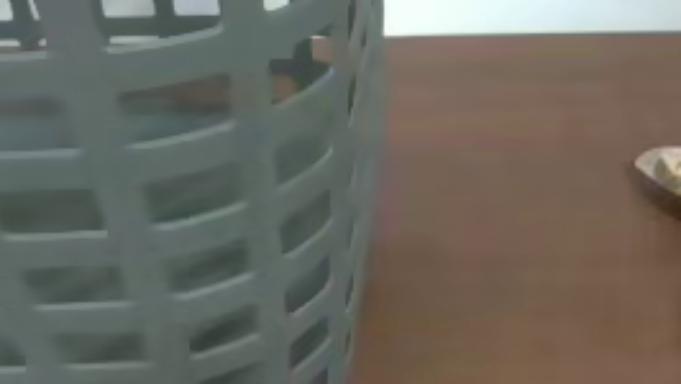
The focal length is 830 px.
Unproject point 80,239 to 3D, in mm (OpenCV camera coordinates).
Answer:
(-58, 11, 193)

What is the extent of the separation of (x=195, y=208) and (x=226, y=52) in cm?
5.2

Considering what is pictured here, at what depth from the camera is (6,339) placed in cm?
22.6

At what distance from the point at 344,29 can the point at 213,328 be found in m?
0.09

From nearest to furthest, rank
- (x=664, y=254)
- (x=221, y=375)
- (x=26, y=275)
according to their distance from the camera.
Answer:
(x=26, y=275) → (x=221, y=375) → (x=664, y=254)

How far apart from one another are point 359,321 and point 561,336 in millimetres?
86

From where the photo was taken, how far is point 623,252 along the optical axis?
0.38 metres

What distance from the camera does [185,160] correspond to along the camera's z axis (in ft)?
0.60

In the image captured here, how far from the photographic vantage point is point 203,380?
0.23 meters

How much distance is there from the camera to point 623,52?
1.847 feet

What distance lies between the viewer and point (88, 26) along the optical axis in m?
0.16

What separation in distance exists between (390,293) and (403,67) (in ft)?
0.77

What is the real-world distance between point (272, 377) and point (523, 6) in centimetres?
42.5

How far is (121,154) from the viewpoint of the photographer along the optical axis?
0.18 metres

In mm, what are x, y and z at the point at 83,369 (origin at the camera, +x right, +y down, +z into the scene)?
(-67, 47, 226)

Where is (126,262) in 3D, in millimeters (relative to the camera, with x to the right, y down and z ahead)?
(-49, 16, 199)

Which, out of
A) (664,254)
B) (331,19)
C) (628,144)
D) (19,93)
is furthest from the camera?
(628,144)

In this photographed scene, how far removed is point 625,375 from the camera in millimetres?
318

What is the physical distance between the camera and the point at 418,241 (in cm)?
40.1

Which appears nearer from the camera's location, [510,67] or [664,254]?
[664,254]

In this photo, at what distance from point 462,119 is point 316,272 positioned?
28.6cm

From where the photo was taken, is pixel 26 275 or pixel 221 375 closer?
pixel 26 275

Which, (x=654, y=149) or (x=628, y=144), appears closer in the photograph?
(x=654, y=149)
